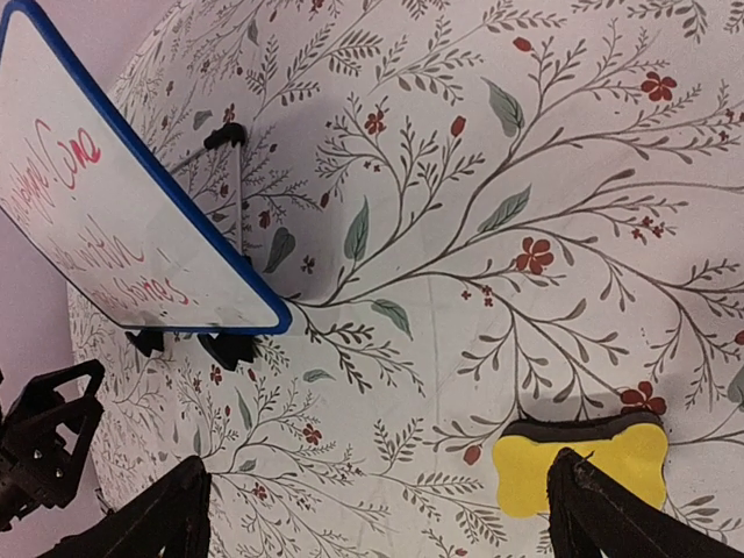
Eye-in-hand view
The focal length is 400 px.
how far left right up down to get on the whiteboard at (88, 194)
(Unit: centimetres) left by 15.3 cm / up by 5.4 cm
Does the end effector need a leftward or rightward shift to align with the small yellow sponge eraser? right
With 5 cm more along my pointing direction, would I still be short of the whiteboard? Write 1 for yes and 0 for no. 1
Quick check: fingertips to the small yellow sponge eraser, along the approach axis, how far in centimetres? approximately 1.3 cm
